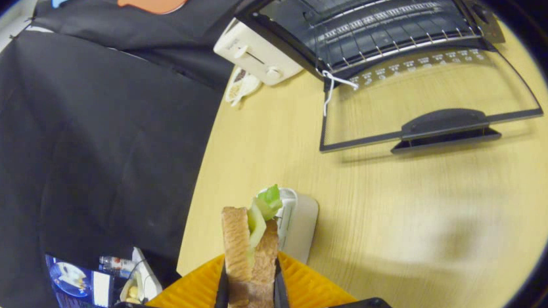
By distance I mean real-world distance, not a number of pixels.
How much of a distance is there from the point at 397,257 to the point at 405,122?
157mm

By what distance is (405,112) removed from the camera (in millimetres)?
205

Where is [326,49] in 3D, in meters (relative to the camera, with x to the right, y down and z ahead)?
(0.081, -0.180, 0.280)

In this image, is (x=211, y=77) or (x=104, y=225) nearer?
(x=104, y=225)

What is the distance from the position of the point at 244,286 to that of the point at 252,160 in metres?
0.29

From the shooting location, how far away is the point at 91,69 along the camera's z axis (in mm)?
563

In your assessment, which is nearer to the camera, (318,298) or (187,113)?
(318,298)

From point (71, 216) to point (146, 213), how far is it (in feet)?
1.11

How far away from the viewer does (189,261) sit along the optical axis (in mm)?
397

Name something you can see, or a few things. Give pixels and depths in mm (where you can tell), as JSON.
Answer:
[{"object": "white pop-up toaster", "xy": [255, 53], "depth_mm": 325}, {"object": "toaster oven", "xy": [370, 13]}, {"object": "wooden table", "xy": [416, 215], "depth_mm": 159}, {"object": "orange ridged plate", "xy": [308, 286], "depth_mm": 88}]

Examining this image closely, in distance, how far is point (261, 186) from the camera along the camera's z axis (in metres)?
0.33

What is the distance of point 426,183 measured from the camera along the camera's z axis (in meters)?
0.17

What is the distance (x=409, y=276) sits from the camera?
133 millimetres

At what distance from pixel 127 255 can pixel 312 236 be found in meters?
0.86

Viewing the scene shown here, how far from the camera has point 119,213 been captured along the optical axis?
25.56 inches

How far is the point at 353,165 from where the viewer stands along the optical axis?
9.17 inches

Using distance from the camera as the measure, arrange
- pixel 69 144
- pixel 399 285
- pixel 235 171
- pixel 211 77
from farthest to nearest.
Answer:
pixel 211 77, pixel 69 144, pixel 235 171, pixel 399 285

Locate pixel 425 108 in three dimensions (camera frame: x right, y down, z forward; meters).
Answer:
(0.167, -0.063, 0.188)
